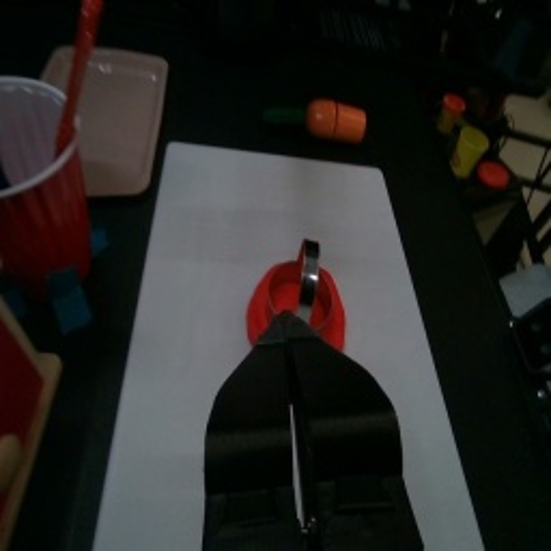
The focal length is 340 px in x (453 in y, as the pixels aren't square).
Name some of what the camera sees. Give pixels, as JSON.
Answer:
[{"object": "dough", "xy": [276, 306]}, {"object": "cutter", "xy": [313, 270]}]

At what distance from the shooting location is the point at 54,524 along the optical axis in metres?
0.22

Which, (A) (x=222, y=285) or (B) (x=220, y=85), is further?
(B) (x=220, y=85)

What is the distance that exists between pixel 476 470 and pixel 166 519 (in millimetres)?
243

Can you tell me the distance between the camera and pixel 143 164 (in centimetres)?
38.4

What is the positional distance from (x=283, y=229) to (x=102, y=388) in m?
0.21

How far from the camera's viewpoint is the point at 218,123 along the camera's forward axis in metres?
0.45

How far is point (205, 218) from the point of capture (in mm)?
366

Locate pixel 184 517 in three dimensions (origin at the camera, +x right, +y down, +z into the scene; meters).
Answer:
(-0.064, 0.123, 0.230)

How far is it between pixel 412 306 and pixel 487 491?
5.41 inches

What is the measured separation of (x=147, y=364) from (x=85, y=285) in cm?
8.5

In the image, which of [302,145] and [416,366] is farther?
[302,145]

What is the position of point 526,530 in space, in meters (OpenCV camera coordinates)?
(0.191, 0.145, 0.256)

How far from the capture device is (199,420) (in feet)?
0.87

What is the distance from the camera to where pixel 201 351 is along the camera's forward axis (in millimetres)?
294

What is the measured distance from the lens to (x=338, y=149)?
45.7 cm

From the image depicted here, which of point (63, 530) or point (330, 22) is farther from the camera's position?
point (330, 22)

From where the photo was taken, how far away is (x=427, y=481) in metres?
0.27
